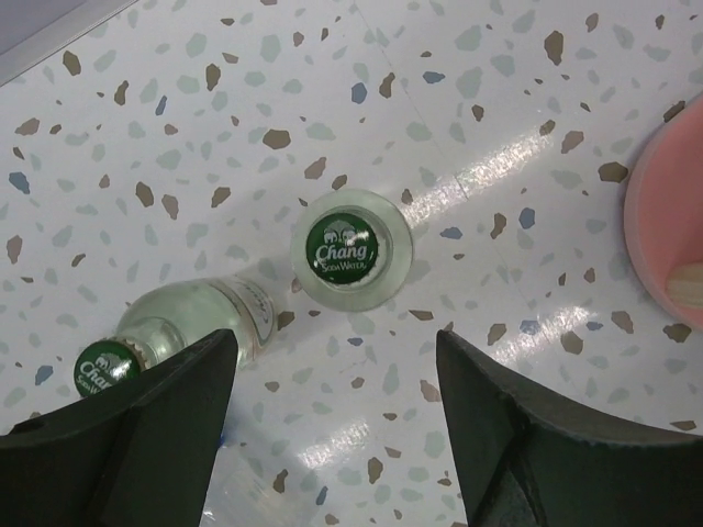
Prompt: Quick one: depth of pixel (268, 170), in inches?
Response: 12.9in

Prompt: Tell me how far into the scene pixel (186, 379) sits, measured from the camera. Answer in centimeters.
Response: 10.3cm

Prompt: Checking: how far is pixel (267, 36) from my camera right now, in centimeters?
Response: 32.5cm

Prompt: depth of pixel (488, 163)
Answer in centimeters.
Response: 31.8cm

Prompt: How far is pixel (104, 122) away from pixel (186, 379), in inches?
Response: 12.3in

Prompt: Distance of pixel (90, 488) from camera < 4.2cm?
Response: Nope

